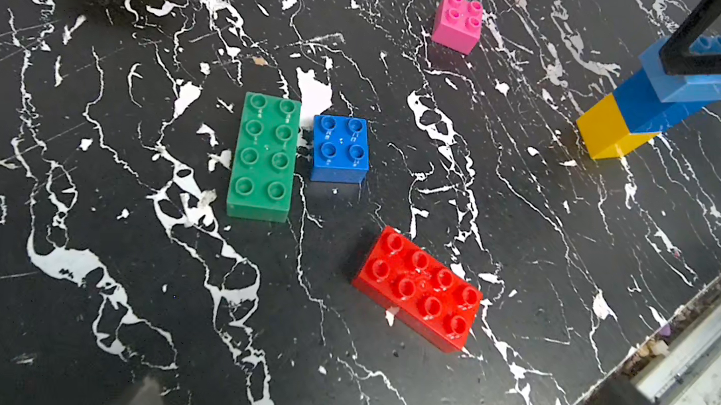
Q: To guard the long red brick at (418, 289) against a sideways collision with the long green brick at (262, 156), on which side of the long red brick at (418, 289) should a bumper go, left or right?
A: Left.
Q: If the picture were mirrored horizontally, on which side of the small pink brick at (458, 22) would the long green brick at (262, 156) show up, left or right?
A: Right.
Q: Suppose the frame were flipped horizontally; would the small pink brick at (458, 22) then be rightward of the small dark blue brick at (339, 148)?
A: No.
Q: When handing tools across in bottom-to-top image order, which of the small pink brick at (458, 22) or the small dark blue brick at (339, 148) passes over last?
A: The small pink brick.
